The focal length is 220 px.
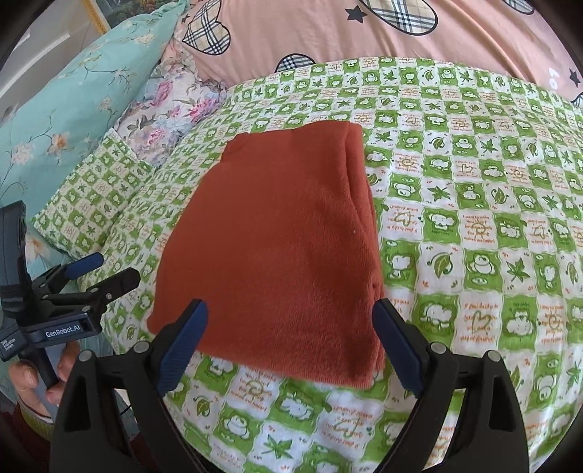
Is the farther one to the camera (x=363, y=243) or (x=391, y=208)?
(x=391, y=208)

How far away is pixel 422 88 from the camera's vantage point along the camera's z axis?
0.948 feet

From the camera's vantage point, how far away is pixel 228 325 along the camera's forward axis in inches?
6.70

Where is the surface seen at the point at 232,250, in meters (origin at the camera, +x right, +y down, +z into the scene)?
(-0.053, 0.009, 0.206)

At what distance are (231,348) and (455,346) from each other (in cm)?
17.4

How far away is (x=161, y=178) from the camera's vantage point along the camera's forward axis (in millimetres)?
465

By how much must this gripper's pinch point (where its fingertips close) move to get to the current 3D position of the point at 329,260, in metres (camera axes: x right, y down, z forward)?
(0.029, -0.022, 0.036)

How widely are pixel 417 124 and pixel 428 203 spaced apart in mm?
155

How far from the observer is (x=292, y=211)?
0.206 meters

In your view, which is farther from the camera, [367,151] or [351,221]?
[367,151]

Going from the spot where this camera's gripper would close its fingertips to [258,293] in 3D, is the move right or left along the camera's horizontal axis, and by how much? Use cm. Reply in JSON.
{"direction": "left", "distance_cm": 2.6}

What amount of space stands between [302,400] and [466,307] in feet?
0.475

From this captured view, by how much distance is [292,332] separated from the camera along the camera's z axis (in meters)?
0.152

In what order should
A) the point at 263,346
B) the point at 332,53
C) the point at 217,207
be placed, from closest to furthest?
the point at 263,346, the point at 217,207, the point at 332,53

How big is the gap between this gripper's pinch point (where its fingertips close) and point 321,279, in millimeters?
41

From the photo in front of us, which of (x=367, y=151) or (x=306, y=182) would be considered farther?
(x=367, y=151)

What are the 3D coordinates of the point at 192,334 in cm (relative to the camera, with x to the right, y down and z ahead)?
(-4.3, 4.2, 8.8)

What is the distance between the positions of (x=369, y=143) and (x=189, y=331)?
30.0cm

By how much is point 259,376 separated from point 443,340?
0.148 meters

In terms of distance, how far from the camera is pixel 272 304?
167mm

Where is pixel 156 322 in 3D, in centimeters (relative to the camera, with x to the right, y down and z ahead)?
(-14.4, 8.9, 20.2)

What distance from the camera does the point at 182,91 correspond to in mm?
513

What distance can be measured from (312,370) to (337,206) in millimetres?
130

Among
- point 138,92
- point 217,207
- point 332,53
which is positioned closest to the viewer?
point 217,207

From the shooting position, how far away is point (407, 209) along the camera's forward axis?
8.04 inches

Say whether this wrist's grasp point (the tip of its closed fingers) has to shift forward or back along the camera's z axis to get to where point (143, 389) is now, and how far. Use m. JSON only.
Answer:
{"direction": "back", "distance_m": 0.082}

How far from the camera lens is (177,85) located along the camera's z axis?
0.506 m
